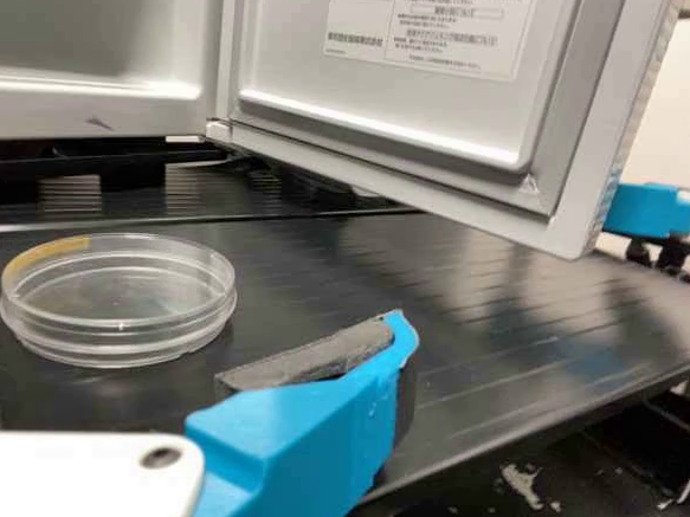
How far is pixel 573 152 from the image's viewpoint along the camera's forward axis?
27.6cm

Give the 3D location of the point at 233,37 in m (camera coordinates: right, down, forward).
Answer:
(-0.092, -0.183, 0.443)

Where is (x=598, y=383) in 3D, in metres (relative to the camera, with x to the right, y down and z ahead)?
(0.115, 0.057, 0.246)

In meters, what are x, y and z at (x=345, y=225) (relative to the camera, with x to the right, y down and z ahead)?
(0.000, -0.026, 0.419)

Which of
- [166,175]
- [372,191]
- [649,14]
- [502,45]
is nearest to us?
[649,14]

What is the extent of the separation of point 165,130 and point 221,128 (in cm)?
5.3

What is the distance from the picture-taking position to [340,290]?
0.300 meters

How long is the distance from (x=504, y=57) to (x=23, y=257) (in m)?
0.256

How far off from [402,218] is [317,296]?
7.58 inches

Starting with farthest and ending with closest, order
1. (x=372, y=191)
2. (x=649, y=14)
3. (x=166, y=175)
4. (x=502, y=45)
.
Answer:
(x=166, y=175) > (x=372, y=191) > (x=502, y=45) > (x=649, y=14)

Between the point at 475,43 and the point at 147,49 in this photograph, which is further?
the point at 147,49

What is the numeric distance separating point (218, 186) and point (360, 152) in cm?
16.0

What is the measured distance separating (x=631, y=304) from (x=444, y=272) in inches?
4.75

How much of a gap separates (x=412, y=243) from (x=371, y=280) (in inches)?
3.50

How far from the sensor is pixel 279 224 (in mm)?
394

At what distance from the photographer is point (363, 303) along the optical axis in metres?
0.288

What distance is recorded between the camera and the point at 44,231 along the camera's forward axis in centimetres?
31.2

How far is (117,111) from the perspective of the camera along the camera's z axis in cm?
40.5

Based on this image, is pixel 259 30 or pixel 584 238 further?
pixel 259 30

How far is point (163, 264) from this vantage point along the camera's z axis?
0.913ft

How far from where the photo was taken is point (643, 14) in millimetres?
247

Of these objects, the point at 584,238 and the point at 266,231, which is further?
the point at 266,231

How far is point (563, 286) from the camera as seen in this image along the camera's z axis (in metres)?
0.359
